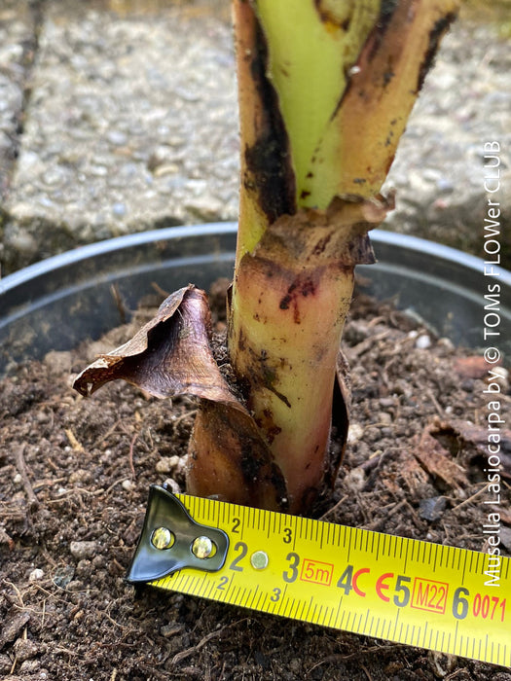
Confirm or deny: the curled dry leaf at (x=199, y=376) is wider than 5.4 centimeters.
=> No
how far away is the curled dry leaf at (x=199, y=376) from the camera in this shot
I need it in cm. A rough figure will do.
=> 16
